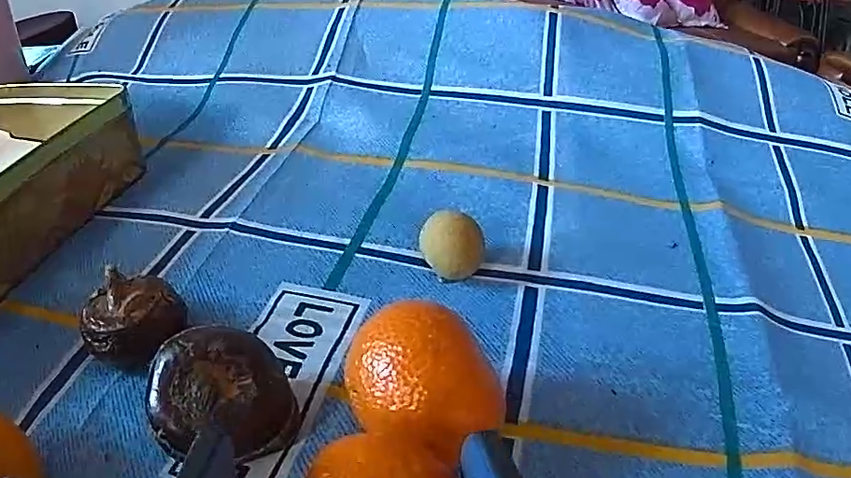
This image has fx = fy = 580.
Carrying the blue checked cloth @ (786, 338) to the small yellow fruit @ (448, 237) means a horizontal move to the left in the frame.
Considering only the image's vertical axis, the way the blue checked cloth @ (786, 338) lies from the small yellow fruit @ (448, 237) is down.
